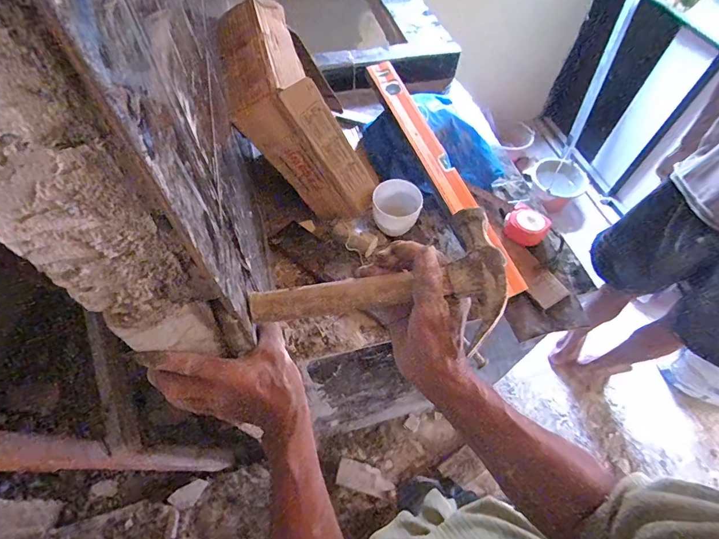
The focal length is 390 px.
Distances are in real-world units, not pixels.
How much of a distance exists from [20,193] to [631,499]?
18.64 inches

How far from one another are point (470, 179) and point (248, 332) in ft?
2.130

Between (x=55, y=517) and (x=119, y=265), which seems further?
(x=55, y=517)

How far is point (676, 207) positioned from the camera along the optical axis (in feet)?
2.728

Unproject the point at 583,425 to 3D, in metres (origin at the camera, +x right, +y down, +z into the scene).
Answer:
(0.764, 0.534, 1.349)

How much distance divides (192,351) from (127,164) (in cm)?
21.2

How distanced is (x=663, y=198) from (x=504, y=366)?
71.0 centimetres

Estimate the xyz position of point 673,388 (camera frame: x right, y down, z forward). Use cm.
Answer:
(111.2, 42.0, 139.9)

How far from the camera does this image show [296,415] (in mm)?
371

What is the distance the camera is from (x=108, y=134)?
0.529 ft

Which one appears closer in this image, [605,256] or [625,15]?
[605,256]

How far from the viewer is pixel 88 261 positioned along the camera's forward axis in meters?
0.223

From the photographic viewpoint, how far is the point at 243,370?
0.362m

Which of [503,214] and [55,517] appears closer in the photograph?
[503,214]

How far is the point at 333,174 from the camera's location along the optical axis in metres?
0.689

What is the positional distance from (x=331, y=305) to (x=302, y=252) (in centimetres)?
42.9

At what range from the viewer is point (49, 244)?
0.671ft

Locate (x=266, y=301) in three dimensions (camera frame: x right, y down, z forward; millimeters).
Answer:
(-89, 31, 368)

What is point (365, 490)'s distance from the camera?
1177 millimetres

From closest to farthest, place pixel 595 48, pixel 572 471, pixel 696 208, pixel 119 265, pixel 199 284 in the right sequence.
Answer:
pixel 119 265 < pixel 199 284 < pixel 572 471 < pixel 696 208 < pixel 595 48

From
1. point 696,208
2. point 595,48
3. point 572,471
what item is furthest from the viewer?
point 595,48

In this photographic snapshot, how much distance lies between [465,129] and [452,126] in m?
0.030

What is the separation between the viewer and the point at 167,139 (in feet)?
0.704
